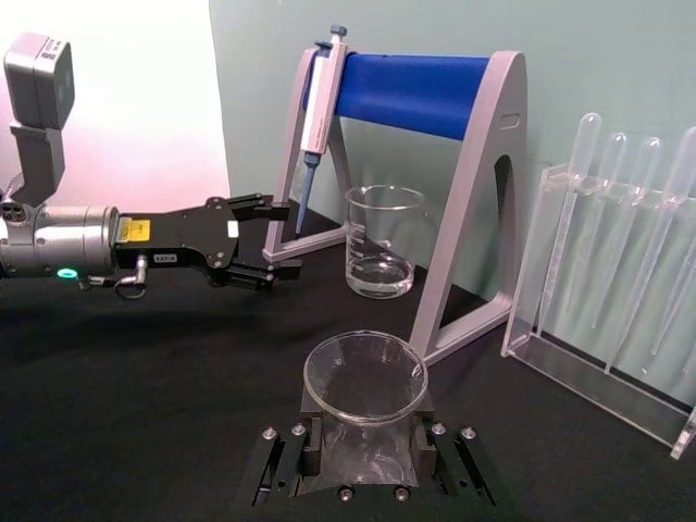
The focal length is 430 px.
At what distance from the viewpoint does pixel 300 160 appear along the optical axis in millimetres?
589

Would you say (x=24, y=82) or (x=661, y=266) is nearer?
(x=24, y=82)

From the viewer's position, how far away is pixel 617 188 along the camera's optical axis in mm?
317

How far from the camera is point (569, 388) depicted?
377mm

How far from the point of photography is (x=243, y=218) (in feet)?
1.316

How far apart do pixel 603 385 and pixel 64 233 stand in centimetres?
46.1

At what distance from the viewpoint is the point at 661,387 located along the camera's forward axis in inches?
14.98

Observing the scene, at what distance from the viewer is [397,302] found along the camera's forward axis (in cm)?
50.5

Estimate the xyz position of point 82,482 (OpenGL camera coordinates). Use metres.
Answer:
(-0.178, -0.149, -0.286)

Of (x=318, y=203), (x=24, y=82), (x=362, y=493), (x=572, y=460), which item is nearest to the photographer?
(x=362, y=493)

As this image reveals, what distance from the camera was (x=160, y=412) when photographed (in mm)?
342

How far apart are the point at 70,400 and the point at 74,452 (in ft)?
0.197

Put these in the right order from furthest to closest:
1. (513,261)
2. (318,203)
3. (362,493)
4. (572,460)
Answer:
(318,203) > (513,261) > (572,460) > (362,493)

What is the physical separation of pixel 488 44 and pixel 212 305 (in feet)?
1.330

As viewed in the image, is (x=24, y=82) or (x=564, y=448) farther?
(x=564, y=448)

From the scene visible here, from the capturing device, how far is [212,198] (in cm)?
38.9

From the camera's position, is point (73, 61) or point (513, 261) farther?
point (73, 61)

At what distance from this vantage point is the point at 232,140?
39.25 inches

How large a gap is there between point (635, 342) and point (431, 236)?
0.857 ft

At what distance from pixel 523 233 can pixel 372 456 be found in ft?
1.169

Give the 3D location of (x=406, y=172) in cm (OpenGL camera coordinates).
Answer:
(8.2, 12.0, -57.7)

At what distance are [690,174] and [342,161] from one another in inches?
15.82

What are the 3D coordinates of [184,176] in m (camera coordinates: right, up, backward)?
(-0.378, 0.198, -1.001)
